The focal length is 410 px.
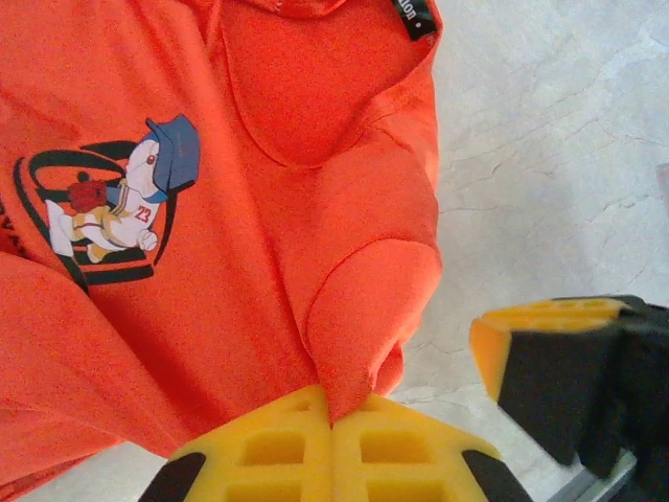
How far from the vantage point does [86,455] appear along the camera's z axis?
18.0cm

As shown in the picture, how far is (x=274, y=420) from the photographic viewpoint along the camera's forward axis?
0.073 m

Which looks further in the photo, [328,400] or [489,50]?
[489,50]

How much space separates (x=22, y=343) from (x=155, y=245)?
0.061m

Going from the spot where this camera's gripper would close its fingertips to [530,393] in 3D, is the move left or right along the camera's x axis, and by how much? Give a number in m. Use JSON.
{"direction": "right", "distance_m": 0.081}

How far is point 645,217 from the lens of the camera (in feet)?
1.100

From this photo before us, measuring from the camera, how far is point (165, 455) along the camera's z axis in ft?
0.568

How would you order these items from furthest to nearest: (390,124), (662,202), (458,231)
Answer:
(662,202)
(458,231)
(390,124)

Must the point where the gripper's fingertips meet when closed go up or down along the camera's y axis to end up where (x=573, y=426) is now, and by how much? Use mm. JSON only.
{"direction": "down", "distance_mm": 31}

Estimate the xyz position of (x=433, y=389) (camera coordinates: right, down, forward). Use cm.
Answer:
(6.6, 8.6, 25.8)

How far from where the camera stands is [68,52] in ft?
0.551

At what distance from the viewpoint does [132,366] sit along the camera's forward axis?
0.166 metres

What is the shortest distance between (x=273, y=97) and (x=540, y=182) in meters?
0.198

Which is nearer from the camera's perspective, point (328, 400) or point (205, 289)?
point (328, 400)

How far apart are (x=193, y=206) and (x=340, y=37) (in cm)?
12.2

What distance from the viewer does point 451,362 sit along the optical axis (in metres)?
0.263

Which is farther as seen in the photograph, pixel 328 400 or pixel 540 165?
pixel 540 165

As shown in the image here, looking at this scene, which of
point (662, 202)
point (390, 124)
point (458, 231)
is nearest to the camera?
point (390, 124)

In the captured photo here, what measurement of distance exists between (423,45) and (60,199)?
206 millimetres

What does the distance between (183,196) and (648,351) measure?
189 millimetres

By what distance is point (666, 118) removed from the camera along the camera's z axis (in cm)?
34.1

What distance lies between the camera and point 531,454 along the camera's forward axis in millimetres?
293

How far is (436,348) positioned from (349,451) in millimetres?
207

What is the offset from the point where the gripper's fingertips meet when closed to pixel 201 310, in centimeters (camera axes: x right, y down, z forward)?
(-5.7, -0.9, 9.0)

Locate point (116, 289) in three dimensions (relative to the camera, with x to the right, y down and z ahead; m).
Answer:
(-0.090, 0.016, 0.172)

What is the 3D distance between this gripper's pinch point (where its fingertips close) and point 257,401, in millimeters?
105

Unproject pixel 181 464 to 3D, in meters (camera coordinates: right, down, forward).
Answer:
(-0.022, 0.032, 0.061)
